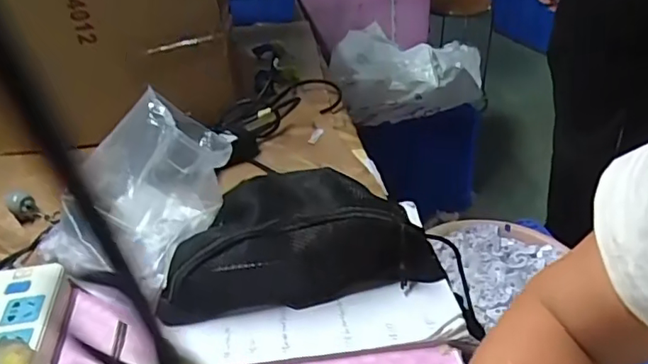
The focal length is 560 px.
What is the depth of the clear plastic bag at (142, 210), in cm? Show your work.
Opposite edges: (178, 108), (77, 276)
Actual size ≈ 22.0 cm
Apparent size = sqrt((178 - 77)^2 + (276 - 108)^2) = 196 px
Depth = focal length * actual size / apparent size = 560 * 22.0 / 196 = 62.9 cm
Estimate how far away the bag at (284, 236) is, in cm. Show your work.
Opposite edges: (156, 313), (444, 272)
Actual size ≈ 30.2 cm
Apparent size = sqrt((444 - 156)^2 + (313 - 272)^2) = 291 px
Depth = focal length * actual size / apparent size = 560 * 30.2 / 291 = 58.1 cm
